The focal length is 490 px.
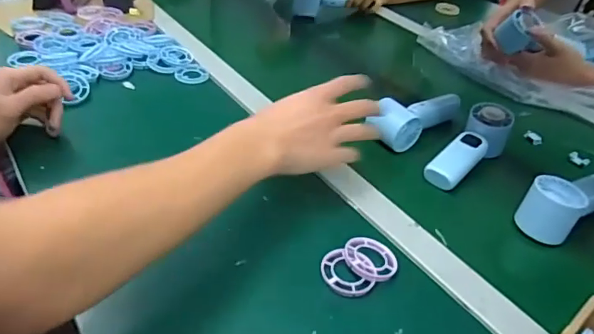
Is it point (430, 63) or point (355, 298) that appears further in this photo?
point (430, 63)

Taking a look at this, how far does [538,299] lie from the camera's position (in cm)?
54.7

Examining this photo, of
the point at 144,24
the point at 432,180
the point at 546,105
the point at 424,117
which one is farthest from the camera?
the point at 144,24

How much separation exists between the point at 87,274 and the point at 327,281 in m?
0.226

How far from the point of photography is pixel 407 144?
643mm

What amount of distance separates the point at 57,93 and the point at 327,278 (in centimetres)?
36.9

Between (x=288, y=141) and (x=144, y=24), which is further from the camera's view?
(x=144, y=24)

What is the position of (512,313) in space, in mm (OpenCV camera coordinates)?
(195, 133, 462)

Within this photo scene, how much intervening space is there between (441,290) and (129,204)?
30.5 centimetres

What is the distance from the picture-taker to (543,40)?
2.461ft

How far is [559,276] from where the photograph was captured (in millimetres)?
543

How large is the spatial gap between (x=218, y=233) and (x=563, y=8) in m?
0.912

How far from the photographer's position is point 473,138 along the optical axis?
2.061 ft

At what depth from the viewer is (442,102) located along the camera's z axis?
2.257 ft

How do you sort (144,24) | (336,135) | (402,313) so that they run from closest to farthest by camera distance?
1. (402,313)
2. (336,135)
3. (144,24)

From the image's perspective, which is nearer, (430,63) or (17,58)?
(17,58)

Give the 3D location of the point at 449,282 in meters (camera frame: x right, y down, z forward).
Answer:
(0.146, 0.110, 0.485)

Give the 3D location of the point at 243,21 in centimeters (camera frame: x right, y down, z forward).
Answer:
(-18.2, -49.0, 160.4)

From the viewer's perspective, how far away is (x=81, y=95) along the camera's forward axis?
65.5 centimetres

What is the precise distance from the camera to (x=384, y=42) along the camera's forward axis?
1097 mm

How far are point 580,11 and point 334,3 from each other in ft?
1.608

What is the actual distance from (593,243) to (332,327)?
12.29 inches

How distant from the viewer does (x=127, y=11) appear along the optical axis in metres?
0.884
